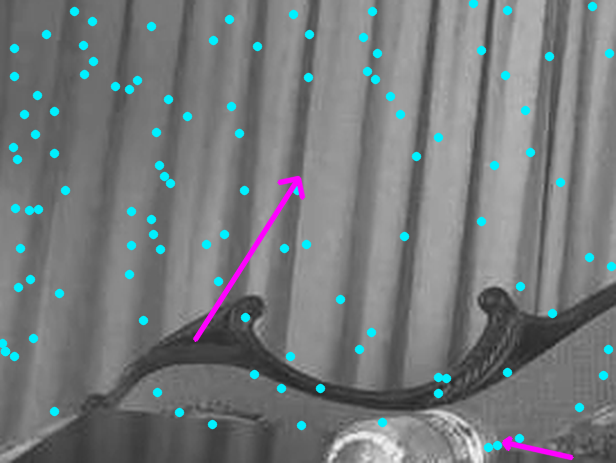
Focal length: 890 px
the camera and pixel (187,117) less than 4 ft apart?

no

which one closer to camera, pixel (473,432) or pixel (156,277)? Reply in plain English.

Between pixel (473,432) and pixel (156,277), the one closer to the camera is pixel (473,432).

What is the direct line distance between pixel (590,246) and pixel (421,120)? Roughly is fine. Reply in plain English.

The distance of pixel (590,246) from pixel (421,120) is about 2 ft.

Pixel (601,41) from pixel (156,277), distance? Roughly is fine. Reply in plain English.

Measured in 3D, the distance from pixel (601,41) to pixel (156,277) is 5 ft.

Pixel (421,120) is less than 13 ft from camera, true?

yes

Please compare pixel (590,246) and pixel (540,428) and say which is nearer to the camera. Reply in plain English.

In the comparison between pixel (590,246) and pixel (540,428), the closer to the camera is pixel (540,428).

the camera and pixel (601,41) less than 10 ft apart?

yes

